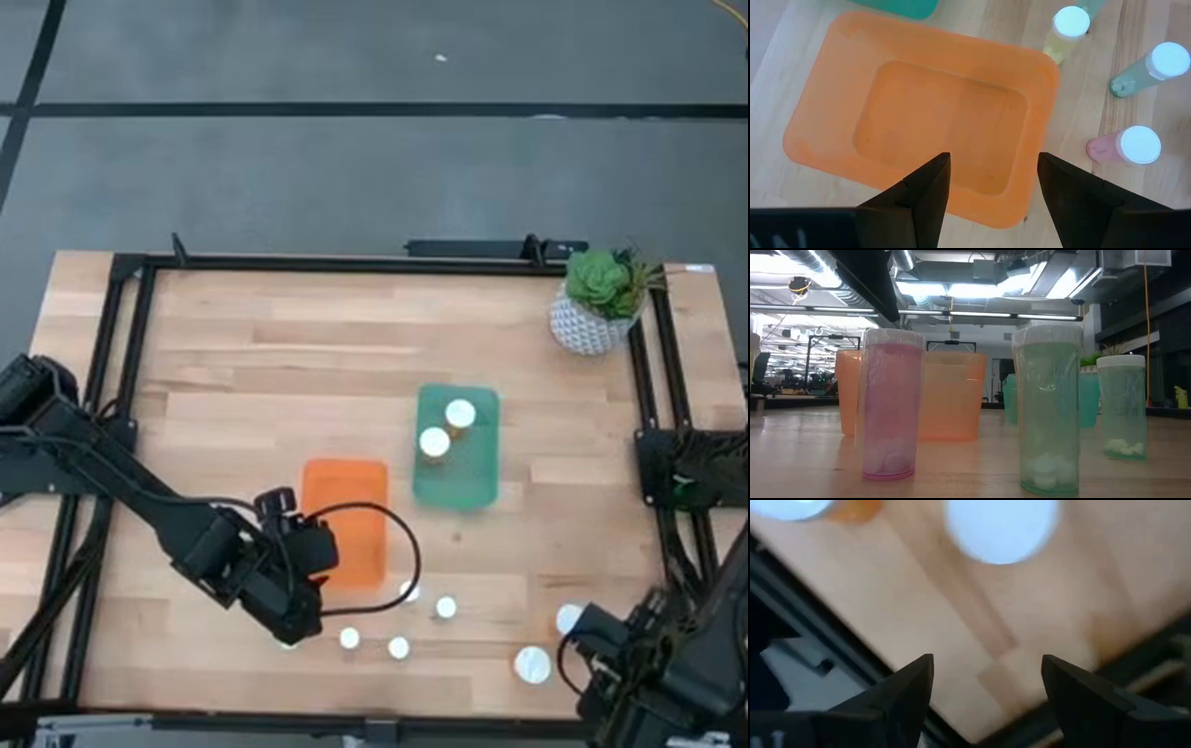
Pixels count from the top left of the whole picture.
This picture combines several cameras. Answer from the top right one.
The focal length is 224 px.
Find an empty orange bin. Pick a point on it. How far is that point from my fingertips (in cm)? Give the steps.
Where the fingertips would meet: at (993, 165), depth: about 11.0 cm
Empty orange bin: at (922, 117), depth: about 23.1 cm
Forward = object depth - fingertip depth = 23.1 - 11.0 = 12.1 cm
Right of the fingertips: about -6.1 cm
Down from the fingertips: about -2.8 cm
Straight-line distance = sqrt(forward^2 + right^2 + down^2) = sqrt(12.1^2 + (-6.1)^2 + (-2.8)^2) = 13.8 cm
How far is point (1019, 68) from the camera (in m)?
0.19
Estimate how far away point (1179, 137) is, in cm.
21.2
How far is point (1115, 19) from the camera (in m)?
0.23
